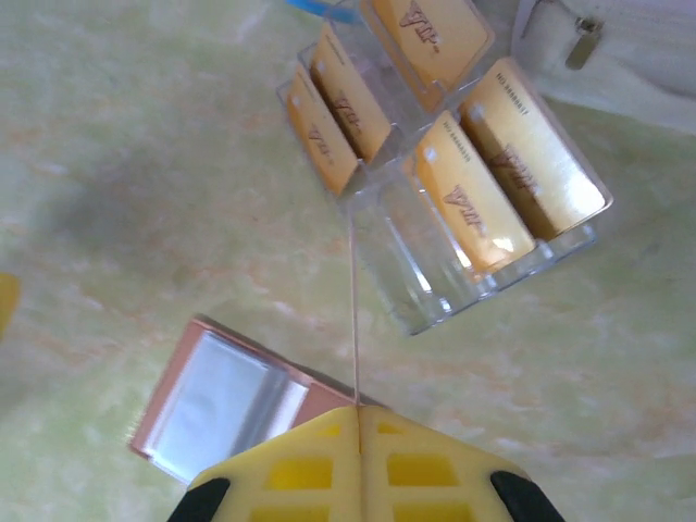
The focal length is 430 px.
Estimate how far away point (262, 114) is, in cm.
33.7
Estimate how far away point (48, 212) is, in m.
0.35
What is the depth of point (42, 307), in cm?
33.3
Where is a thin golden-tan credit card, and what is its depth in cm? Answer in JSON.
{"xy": [551, 185], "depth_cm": 20.1}
